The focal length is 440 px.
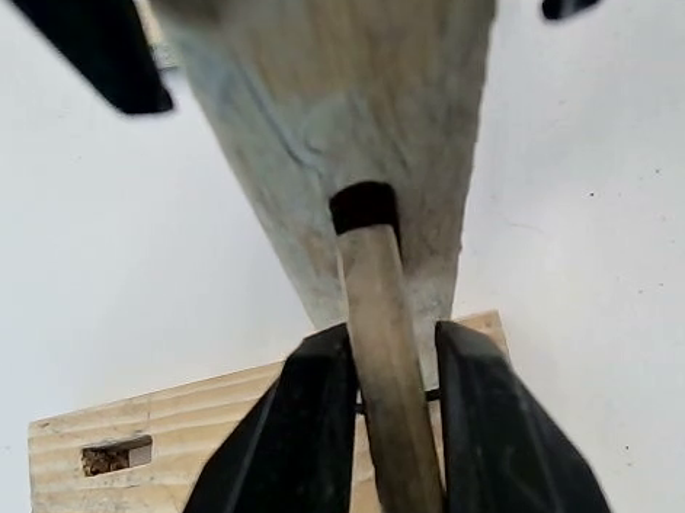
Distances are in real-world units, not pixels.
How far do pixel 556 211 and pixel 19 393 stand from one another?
0.30 m

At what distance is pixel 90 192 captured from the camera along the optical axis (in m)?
0.28

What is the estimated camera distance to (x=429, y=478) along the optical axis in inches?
2.89

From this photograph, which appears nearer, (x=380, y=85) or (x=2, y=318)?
(x=380, y=85)

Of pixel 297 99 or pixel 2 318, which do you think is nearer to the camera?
pixel 297 99

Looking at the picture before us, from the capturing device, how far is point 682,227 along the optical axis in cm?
18.7

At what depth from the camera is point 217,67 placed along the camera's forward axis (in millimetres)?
67

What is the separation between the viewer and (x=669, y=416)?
0.17 meters

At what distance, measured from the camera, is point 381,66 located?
6.8 centimetres

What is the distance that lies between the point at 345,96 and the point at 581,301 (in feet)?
0.55

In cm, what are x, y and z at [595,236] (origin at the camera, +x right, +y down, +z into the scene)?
(11.7, -1.0, 19.5)

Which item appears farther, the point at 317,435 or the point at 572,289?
the point at 572,289

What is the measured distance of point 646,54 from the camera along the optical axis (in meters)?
0.21

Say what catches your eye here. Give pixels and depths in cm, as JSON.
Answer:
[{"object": "thin wooden crossbar", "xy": [390, 404], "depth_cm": 7.8}]

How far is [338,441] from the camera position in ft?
0.25

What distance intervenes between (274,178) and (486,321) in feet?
0.46

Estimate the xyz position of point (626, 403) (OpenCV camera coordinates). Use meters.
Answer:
(0.122, 0.063, 0.175)

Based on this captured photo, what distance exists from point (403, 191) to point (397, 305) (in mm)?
23
